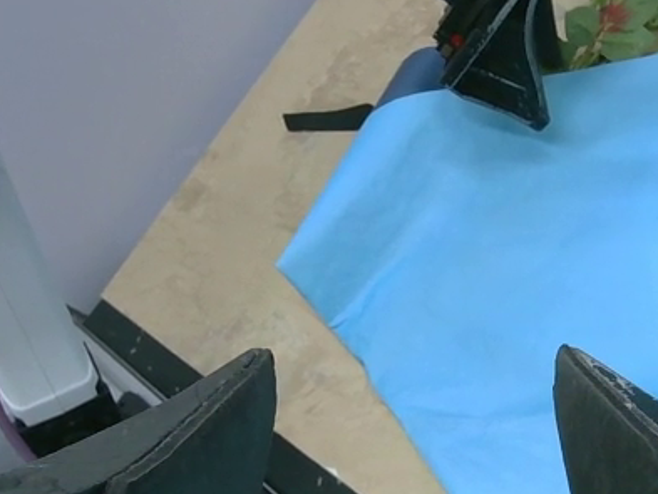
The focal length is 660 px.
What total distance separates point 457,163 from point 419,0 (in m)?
0.285

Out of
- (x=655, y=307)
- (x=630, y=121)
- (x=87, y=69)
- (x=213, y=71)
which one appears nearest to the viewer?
(x=655, y=307)

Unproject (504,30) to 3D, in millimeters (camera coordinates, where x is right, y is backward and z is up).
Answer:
(113, -418, 138)

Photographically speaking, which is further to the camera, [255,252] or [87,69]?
[87,69]

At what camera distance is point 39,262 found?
0.426 metres

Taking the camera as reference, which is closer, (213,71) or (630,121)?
(630,121)

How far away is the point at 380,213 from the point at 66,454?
1.518 ft

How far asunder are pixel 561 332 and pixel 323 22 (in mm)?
523

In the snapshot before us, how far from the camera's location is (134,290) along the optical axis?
0.754 metres

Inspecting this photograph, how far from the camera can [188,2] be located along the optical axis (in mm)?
778

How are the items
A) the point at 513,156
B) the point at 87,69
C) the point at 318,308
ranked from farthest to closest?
the point at 87,69
the point at 318,308
the point at 513,156

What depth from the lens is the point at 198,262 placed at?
0.716 meters

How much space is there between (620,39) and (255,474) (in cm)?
48.1

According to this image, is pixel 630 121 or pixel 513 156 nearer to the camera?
pixel 630 121

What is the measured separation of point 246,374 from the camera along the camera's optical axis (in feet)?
0.417

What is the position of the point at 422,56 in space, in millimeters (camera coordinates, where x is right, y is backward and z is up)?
(82, -572, 164)

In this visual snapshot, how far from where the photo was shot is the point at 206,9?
79.4 cm

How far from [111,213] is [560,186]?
523 mm

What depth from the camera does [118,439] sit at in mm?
95

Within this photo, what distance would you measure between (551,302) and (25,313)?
0.346 meters

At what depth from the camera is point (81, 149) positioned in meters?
0.752

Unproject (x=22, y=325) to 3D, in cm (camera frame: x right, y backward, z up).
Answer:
(-18.7, -42.9, -4.9)

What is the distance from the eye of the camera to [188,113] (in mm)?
815
